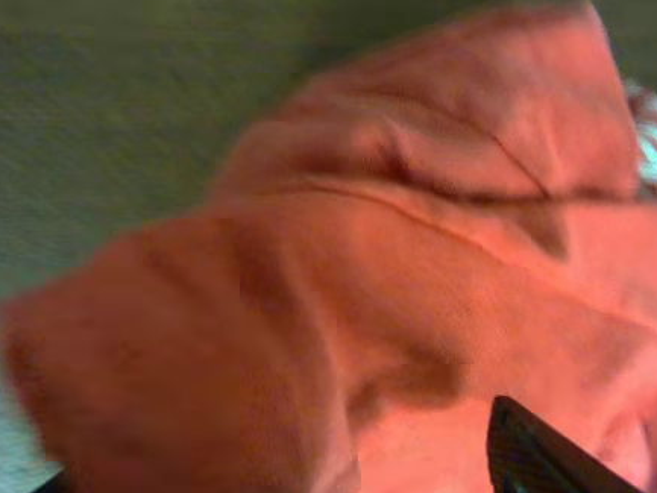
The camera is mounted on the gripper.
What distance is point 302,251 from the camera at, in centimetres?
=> 13.7
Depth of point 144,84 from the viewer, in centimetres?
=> 14.8
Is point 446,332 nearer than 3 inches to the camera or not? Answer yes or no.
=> no
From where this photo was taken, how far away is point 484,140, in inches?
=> 5.6
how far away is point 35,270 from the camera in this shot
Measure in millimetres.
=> 149
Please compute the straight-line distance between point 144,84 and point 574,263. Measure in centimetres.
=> 14.2
